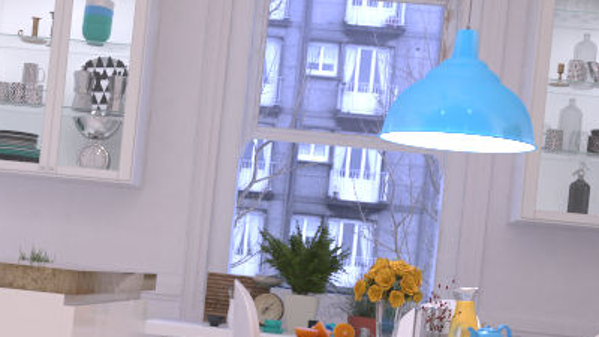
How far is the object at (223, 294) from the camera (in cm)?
631.2
